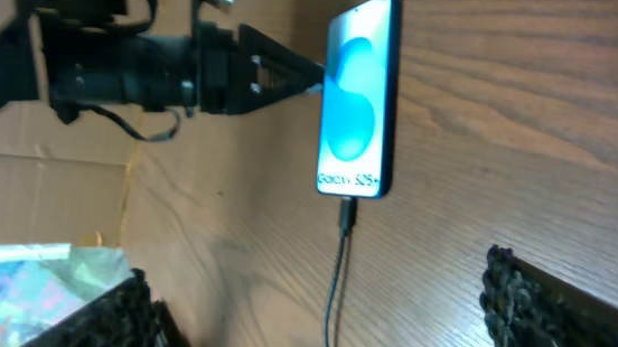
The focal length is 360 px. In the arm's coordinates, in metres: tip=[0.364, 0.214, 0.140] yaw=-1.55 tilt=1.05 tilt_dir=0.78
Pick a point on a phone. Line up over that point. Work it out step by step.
Phone: at (355, 161)
Spot straight below the gripper: (528, 278)
Gap right in the picture ≈ -0.107 m
Gap up in the picture ≈ 0.082 m
Picture right, in the arm's axes = (cos(yaw), sin(yaw)) = (cos(-1.55), sin(-1.55)) = (0.021, -1.000)
Picture up, in the arm's axes = (-sin(yaw), cos(yaw)) = (1.000, 0.021)
Move = gap right · picture right + gap up · picture up = -0.107 · (0.021, -1.000) + 0.082 · (1.000, 0.021) = (0.080, 0.109) m
New position = tip + move = (0.364, 0.214) + (0.080, 0.109) = (0.444, 0.323) m
Distance to move = √(0.080² + 0.109²) = 0.135 m
Already lined up (within 0.02 m)? 0.135 ≥ 0.02, so no
